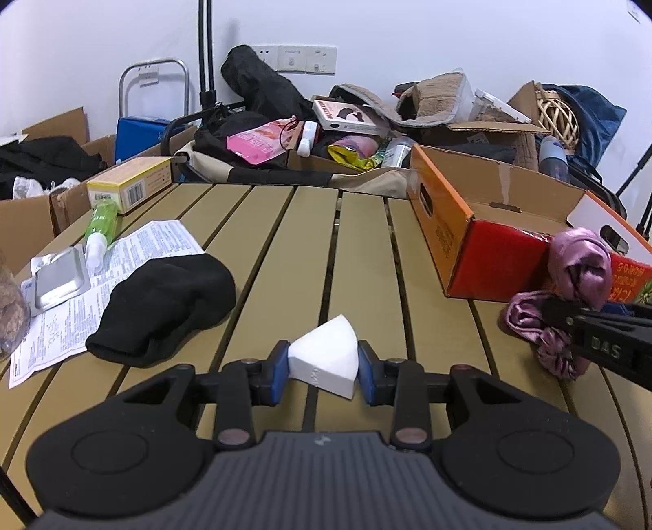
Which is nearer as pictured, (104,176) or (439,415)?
(439,415)

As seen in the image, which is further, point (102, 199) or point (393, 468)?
point (102, 199)

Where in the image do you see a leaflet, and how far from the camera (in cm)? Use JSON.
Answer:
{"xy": [122, 264], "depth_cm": 23.8}

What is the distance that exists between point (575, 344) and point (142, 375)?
272 millimetres

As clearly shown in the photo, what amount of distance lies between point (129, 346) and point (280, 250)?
159mm

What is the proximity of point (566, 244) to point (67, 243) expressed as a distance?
479 mm

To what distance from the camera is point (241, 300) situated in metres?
0.220

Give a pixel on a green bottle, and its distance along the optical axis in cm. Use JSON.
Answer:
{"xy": [100, 228], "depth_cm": 24.9}

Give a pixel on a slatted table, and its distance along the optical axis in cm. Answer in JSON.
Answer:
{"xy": [285, 244], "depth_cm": 28.3}

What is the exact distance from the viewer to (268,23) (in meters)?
0.672

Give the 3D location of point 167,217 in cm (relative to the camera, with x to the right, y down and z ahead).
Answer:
(-18.2, -6.5, 31.8)

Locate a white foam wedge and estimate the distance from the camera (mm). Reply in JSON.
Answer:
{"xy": [323, 358], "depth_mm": 144}

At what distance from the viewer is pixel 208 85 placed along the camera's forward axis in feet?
2.016

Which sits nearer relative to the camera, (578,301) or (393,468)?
(393,468)

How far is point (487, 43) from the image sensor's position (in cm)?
62.8

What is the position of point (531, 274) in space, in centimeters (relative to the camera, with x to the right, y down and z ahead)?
(16.7, 0.1, 20.5)

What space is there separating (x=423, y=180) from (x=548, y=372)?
0.233 m

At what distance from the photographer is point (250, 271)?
0.246 m

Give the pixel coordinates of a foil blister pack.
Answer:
(59, 277)

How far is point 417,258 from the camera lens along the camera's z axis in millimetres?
276

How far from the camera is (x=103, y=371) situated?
0.498 feet

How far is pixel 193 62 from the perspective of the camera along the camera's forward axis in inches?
28.93

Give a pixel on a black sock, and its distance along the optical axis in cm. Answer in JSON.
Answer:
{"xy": [163, 301], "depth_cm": 17.4}
